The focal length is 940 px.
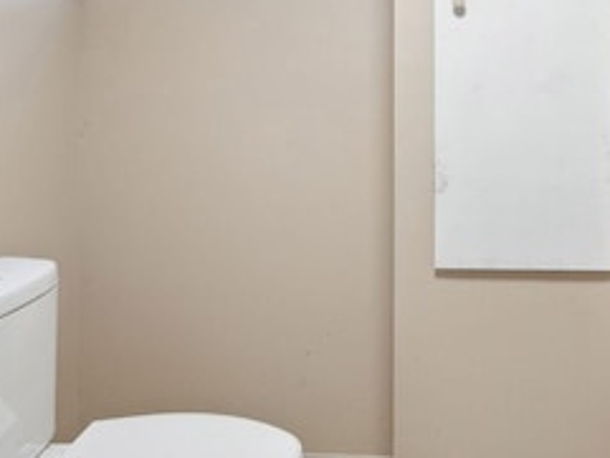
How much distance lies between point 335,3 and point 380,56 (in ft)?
0.70

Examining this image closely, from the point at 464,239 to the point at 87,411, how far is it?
135 cm

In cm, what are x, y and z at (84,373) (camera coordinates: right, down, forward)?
(-67, 44, 304)

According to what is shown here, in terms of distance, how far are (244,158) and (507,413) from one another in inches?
42.9

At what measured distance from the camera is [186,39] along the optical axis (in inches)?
113

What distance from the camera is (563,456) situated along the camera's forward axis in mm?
2462

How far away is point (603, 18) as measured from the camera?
2312 mm

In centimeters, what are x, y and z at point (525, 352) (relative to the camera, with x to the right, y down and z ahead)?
(59, 33, 246)

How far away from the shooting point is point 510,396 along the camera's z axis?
8.12ft

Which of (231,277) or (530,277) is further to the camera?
(231,277)

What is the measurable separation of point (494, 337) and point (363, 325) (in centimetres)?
52

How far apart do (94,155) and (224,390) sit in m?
0.82

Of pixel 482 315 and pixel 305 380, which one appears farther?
pixel 305 380

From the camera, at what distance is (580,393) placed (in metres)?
2.44

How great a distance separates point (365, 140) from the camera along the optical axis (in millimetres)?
2815

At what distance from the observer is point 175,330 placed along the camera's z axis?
9.74 ft

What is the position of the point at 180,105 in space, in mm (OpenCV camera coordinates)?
(-369, -380, 2901)

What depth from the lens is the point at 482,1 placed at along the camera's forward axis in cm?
237

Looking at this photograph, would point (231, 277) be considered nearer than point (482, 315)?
No

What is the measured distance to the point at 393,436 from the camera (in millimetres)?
2745

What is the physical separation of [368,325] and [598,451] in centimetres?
78
